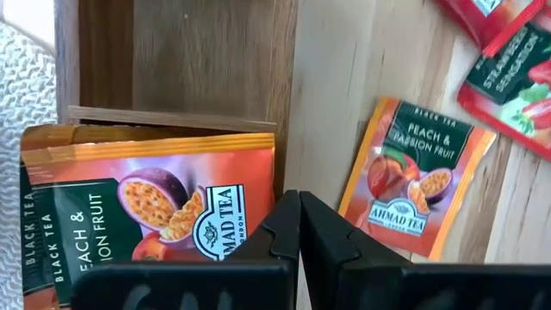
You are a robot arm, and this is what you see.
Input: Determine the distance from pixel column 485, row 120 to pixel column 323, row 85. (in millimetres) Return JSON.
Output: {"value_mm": 86}
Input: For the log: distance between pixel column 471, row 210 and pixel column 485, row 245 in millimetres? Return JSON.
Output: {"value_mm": 23}
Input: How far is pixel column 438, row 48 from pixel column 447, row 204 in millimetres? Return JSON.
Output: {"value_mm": 80}
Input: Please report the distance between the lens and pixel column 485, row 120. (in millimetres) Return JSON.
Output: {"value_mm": 142}
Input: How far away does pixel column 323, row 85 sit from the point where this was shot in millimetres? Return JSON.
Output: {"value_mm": 139}
